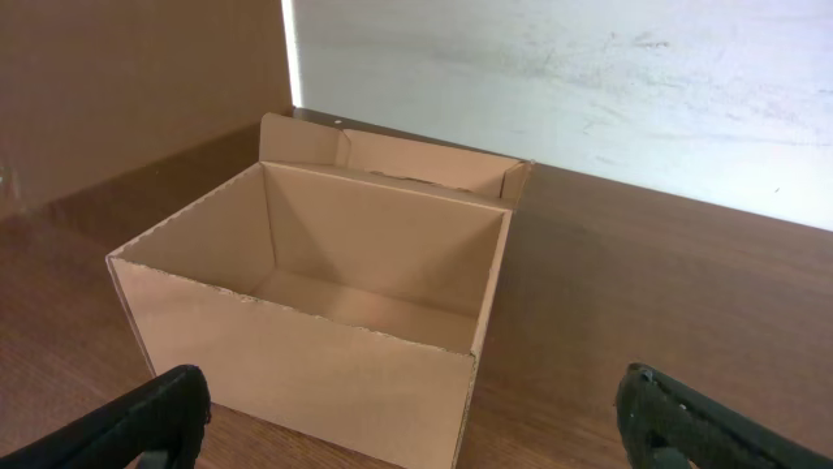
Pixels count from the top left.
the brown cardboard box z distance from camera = 357 millimeters
